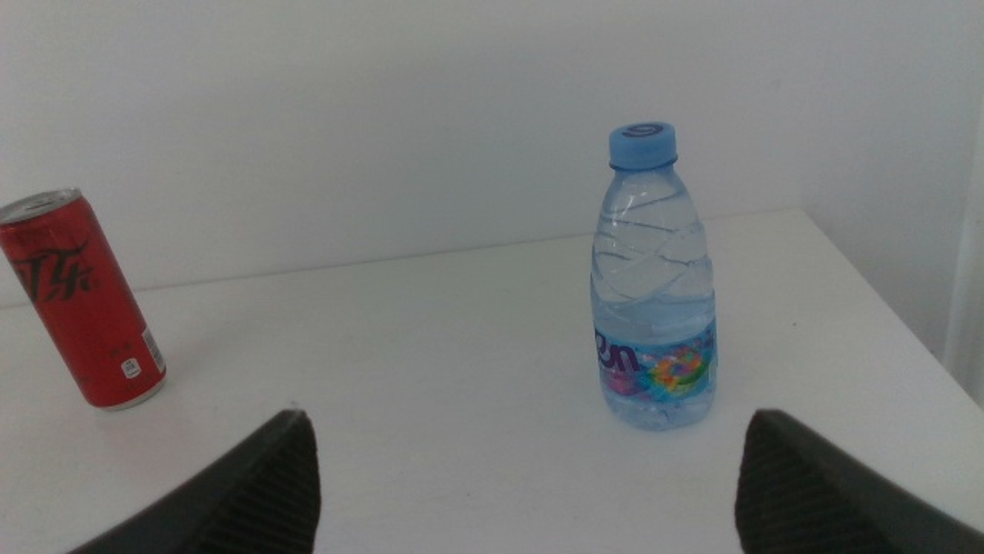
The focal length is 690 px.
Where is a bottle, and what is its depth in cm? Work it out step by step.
Pixel: (651, 262)
Opposite edges: (635, 125), (666, 429)
Size in the image = √((666 - 635)² + (429 - 125)²) = 306 px
Actual size ≈ 16.0 cm
Depth = focal length · actual size / size in the image = 690 · 16.0 / 306 = 36.1 cm
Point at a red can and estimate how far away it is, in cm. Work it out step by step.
Pixel: (53, 239)
Opposite edges: (30, 195), (131, 405)
Size in the image = √((131 - 30)² + (405 - 195)²) = 233 px
Actual size ≈ 15.4 cm
Depth = focal length · actual size / size in the image = 690 · 15.4 / 233 = 45.6 cm
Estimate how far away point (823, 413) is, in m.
0.372
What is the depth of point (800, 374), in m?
0.404
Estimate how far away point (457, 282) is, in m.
0.578
